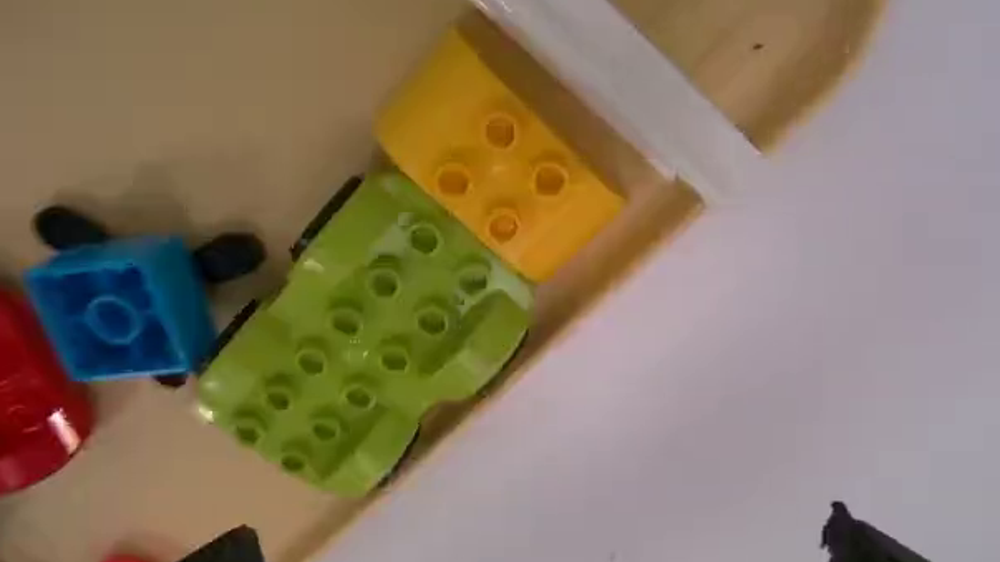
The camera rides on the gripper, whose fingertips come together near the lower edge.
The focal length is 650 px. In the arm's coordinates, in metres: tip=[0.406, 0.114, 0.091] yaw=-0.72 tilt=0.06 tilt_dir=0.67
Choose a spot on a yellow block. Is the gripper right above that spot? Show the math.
Yellow block: at (455, 128)
Going straight down, the gripper lands at: (543, 298)
Offset right in the image ≈ -0.021 m
Offset up in the image ≈ 0.051 m
Image right, in the arm's axes = (cos(yaw), sin(yaw)) = (cos(-0.72), sin(-0.72)) = (0.752, -0.659)
Image up, in the arm's axes = (-sin(yaw), cos(yaw)) = (0.659, 0.752)
Move = offset right × image right + offset up × image up = -0.021 × (0.752, -0.659) + 0.051 × (0.659, 0.752) = (0.018, 0.052) m
Goal = tip + move = (0.406, 0.114) + (0.018, 0.052) = (0.424, 0.166) m
Length of the move = √(0.018² + 0.052²) = 0.055 m
Lined up (within 0.02 m)? 0.055 ≥ 0.02, so no
